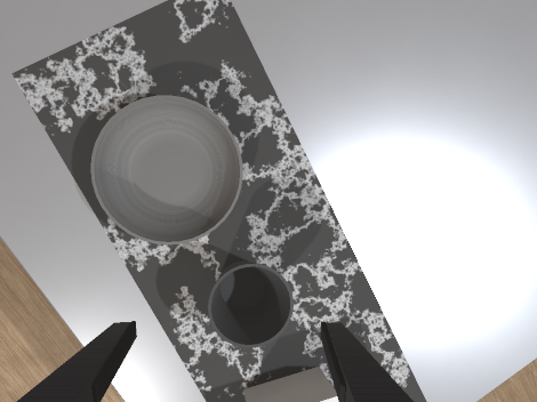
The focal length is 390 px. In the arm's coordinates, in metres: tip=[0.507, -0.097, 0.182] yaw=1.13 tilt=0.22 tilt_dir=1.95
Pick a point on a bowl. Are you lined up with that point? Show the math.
Bowl: at (167, 169)
Going straight down, the gripper lands at: (208, 233)
Gap right in the image ≈ -0.042 m
Gap up in the image ≈ 0.066 m
Image right, in the arm's axes = (cos(yaw), sin(yaw)) = (cos(1.13), sin(1.13)) = (0.427, 0.904)
Image up, in the arm's axes = (-sin(yaw), cos(yaw)) = (-0.904, 0.427)
Move = gap right · image right + gap up · image up = -0.042 · (0.427, 0.904) + 0.066 · (-0.904, 0.427) = (-0.078, -0.010) m
New position = tip + move = (0.507, -0.097) + (-0.078, -0.010) = (0.429, -0.107) m
Distance to move = √((-0.078)² + (-0.010)²) = 0.079 m
Lined up (within 0.02 m)? 0.079 ≥ 0.02, so no
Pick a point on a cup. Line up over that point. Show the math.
Cup: at (250, 304)
Going straight down, the gripper lands at: (208, 233)
Gap right in the image ≈ 0.049 m
Gap up in the image ≈ -0.087 m
Image right, in the arm's axes = (cos(yaw), sin(yaw)) = (cos(1.13), sin(1.13)) = (0.427, 0.904)
Image up, in the arm's axes = (-sin(yaw), cos(yaw)) = (-0.904, 0.427)
Move = gap right · image right + gap up · image up = 0.049 · (0.427, 0.904) + (-0.087) · (-0.904, 0.427) = (0.100, 0.007) m
New position = tip + move = (0.507, -0.097) + (0.100, 0.007) = (0.607, -0.090) m
Distance to move = √(0.100² + 0.007²) = 0.100 m
Lined up to begin with (within 0.02 m)? 0.100 ≥ 0.02, so no
